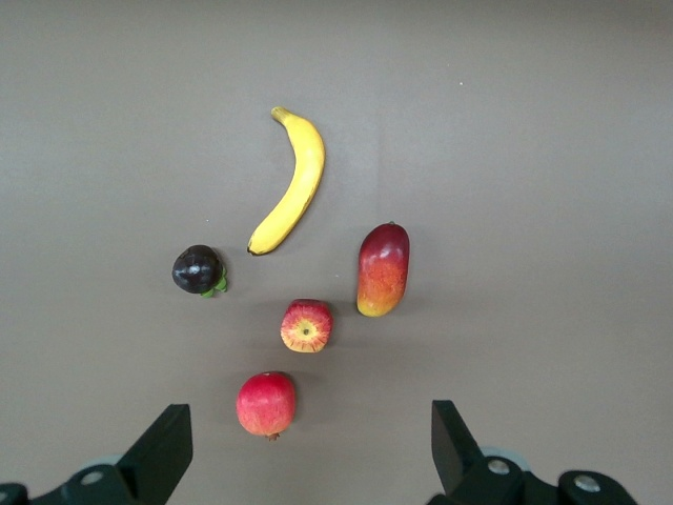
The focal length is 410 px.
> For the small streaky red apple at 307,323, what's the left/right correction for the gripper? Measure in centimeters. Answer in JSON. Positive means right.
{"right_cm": -2.9}
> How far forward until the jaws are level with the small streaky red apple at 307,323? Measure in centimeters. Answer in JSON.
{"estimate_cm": 33.0}
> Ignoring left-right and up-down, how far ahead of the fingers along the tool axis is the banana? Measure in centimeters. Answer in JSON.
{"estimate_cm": 35.1}
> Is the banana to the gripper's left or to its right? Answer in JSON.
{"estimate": "left"}
